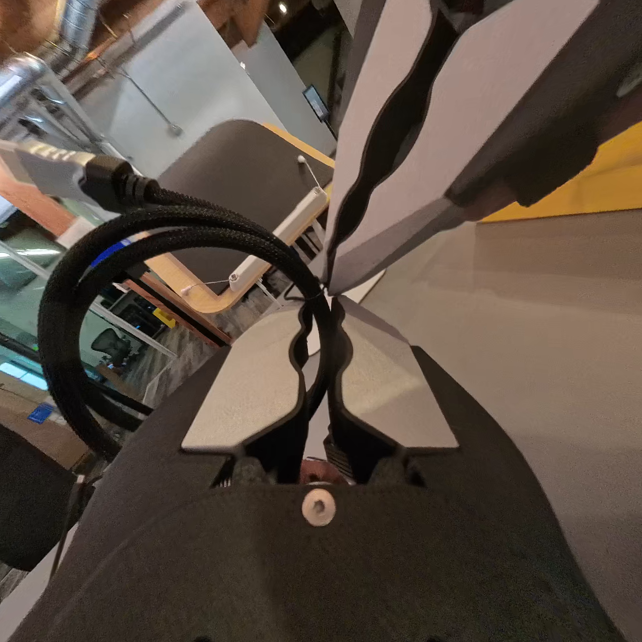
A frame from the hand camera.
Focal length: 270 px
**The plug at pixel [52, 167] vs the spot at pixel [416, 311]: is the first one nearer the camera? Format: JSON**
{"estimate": true}

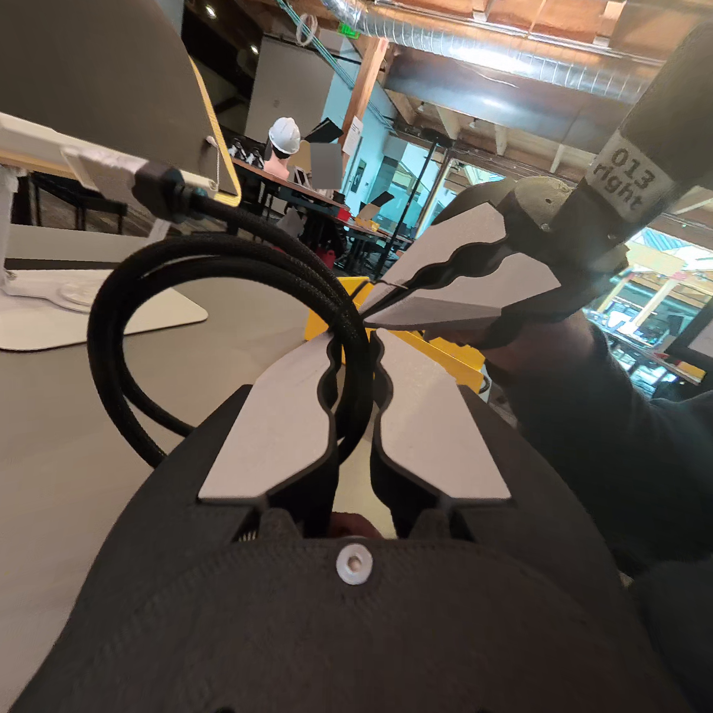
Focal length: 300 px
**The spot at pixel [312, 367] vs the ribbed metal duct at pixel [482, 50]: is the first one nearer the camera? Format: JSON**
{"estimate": true}

